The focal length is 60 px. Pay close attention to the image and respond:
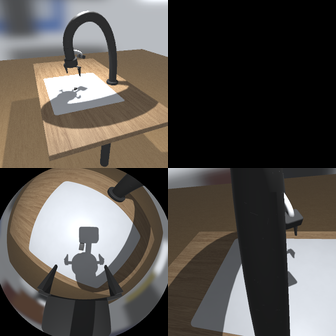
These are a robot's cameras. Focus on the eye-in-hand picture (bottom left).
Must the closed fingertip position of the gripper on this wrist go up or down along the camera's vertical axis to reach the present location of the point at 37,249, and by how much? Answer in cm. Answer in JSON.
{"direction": "up", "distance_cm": 4.6}

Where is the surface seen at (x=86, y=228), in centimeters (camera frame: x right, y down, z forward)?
(1.1, -9.0, 19.7)

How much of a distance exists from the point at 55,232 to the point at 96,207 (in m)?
0.196

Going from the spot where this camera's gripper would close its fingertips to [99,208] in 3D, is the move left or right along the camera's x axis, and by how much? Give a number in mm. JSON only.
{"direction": "right", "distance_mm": 68}

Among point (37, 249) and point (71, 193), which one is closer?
point (71, 193)

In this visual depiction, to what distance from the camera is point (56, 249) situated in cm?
22.5

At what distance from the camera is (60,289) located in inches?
70.29

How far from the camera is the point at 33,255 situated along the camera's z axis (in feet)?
0.775

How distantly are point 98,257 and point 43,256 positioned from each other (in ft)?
0.894

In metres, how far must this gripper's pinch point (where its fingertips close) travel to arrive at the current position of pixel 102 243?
0.147

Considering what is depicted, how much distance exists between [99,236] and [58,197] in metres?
0.256

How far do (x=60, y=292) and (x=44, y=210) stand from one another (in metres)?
2.766

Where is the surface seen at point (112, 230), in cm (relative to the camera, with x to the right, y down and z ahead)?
(11.8, -9.0, 19.8)

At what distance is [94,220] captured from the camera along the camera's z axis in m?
0.185

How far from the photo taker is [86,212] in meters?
0.175

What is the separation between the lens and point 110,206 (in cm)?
16.0

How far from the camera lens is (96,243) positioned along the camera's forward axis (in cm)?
21.8

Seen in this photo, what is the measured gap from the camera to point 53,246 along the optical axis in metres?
0.221

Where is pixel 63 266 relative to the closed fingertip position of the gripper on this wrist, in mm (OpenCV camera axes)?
(-94, 39, 139)

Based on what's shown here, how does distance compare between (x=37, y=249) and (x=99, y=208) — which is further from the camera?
(x=37, y=249)

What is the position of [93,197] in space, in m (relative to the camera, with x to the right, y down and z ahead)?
(0.038, -0.221, 0.149)

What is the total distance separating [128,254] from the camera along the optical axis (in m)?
0.237

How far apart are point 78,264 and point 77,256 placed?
1.76 inches

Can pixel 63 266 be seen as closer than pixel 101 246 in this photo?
No

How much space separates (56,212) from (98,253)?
0.252 meters
